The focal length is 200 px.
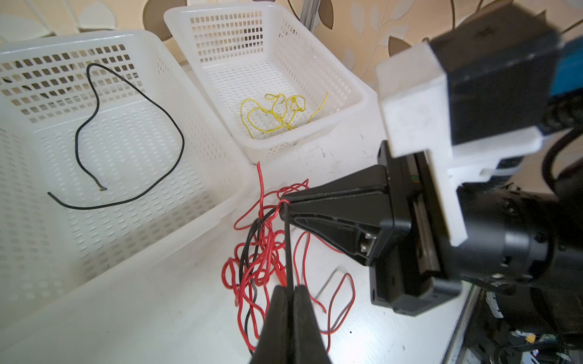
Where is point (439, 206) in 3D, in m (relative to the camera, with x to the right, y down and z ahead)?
(0.085, 0.013, 0.117)

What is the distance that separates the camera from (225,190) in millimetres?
303

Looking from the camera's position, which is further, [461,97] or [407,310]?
[407,310]

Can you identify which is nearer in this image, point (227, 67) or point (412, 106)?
point (412, 106)

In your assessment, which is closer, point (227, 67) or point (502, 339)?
point (502, 339)

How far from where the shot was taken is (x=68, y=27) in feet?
1.110

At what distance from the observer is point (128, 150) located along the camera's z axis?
0.337 meters

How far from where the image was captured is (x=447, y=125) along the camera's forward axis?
0.071m

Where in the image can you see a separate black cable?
[182,139]

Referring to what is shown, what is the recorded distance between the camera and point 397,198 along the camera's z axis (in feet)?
0.400

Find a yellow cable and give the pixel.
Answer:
(274, 113)

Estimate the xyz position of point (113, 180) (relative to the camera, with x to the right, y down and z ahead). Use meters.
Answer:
(-0.272, -0.001, 0.310)

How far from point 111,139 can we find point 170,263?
227mm

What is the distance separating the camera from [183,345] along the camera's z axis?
24.1cm

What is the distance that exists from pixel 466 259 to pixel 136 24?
0.590 m

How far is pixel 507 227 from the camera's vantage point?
11.4 centimetres

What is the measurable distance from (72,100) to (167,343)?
1.239ft

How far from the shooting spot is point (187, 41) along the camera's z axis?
0.415 metres

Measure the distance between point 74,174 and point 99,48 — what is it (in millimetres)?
187
